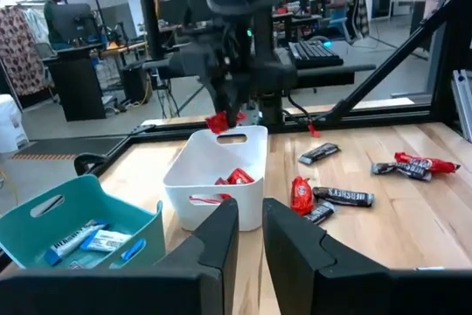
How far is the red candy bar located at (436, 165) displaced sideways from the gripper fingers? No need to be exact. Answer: right by 311 mm
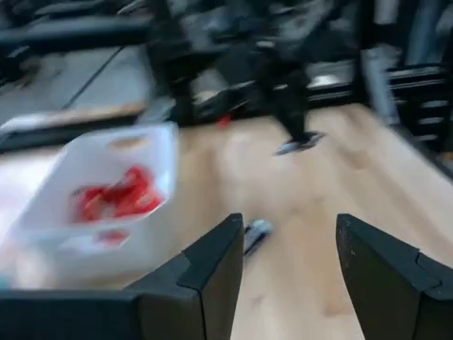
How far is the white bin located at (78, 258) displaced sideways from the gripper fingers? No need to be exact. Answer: left by 187 mm
